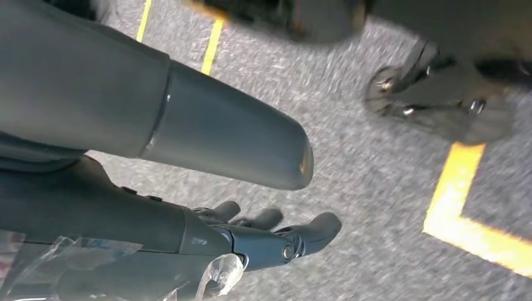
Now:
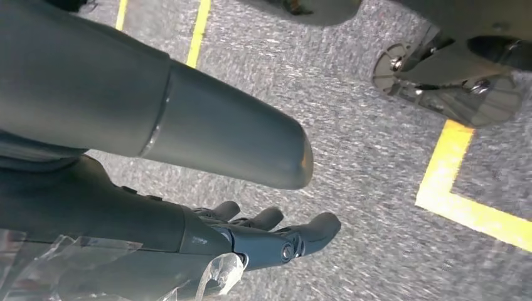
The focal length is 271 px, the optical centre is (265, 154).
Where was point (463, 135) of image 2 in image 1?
[470, 158]
